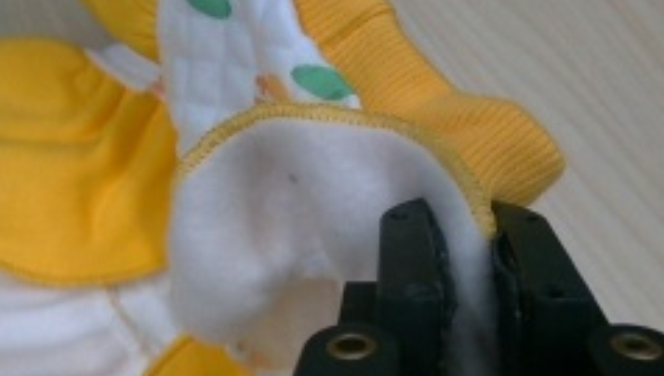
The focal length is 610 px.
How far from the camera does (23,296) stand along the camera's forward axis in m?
0.20

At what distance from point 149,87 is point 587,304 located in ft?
0.63

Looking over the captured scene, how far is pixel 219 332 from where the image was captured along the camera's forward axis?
11.2cm

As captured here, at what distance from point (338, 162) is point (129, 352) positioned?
13.1 cm

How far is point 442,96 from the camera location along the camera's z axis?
3.87 inches

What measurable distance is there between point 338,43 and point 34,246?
0.14 m

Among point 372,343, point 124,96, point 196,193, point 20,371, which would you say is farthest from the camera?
point 124,96

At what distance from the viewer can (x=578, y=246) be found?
0.22m

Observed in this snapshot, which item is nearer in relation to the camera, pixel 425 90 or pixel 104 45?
pixel 425 90

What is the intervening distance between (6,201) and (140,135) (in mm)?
46

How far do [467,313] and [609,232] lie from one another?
6.53 inches

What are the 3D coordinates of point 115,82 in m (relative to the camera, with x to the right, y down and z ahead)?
(-0.076, -0.038, 0.229)

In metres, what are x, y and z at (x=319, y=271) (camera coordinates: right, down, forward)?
(-0.002, 0.014, 0.104)

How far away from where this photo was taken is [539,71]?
0.26m

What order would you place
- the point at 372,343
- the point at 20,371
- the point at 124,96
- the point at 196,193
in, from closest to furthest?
the point at 372,343 → the point at 196,193 → the point at 20,371 → the point at 124,96

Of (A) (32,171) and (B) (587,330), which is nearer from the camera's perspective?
(B) (587,330)

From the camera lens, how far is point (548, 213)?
226 mm

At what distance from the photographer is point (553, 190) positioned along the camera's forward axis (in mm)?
231

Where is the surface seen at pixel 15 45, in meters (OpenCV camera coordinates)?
(-0.111, -0.050, 0.232)

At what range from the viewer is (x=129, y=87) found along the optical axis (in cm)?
22.8

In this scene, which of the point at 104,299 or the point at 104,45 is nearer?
the point at 104,299

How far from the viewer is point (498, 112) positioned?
0.09 metres

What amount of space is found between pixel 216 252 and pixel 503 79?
0.612 ft
